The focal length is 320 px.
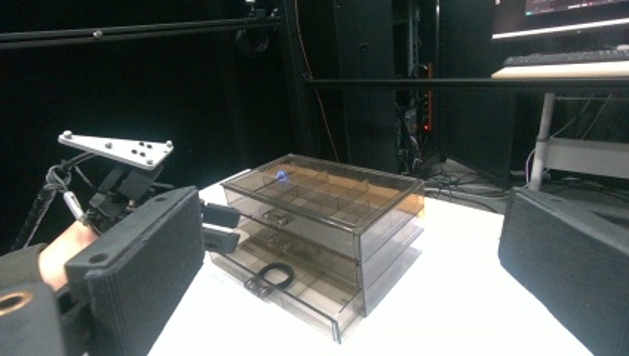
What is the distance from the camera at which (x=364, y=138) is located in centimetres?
153.6

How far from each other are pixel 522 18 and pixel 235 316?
1565 millimetres

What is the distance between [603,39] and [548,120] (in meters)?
0.486

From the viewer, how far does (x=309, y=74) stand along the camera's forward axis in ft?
4.837

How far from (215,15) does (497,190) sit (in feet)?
5.636

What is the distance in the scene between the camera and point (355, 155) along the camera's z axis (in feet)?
4.978

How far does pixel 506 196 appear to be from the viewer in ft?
5.861

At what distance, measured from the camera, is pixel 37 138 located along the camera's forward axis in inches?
35.38

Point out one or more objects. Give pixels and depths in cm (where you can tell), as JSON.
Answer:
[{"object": "ring", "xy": [278, 266]}, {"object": "box", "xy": [327, 200], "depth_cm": 41.2}]

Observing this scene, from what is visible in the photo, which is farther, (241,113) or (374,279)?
(241,113)

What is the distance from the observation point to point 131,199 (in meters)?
0.307

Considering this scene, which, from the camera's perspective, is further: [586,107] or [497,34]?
[586,107]

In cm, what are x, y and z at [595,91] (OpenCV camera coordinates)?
(73.4, -22.6, 83.5)

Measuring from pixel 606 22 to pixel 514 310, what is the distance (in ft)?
4.463

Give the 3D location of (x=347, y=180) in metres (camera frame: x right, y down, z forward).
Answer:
(0.046, 0.004, 0.443)

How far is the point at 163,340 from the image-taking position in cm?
33.5

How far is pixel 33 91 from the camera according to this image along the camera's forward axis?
87.6 cm

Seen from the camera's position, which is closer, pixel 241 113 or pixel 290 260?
pixel 290 260
